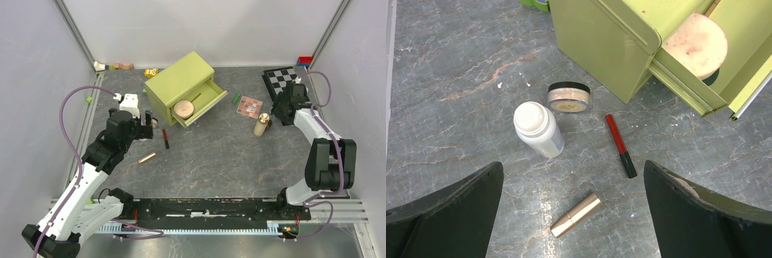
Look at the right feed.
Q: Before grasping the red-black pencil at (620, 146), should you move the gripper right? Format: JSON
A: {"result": true}
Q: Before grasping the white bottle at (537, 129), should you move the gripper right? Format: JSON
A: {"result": false}
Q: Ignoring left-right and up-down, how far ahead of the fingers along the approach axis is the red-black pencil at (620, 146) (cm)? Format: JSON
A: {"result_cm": 13.7}
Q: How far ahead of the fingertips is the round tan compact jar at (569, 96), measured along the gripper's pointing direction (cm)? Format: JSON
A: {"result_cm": 16.8}
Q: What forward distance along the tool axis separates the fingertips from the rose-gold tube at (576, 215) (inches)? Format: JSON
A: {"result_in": 2.0}
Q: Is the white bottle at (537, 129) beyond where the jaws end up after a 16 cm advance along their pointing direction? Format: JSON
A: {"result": false}
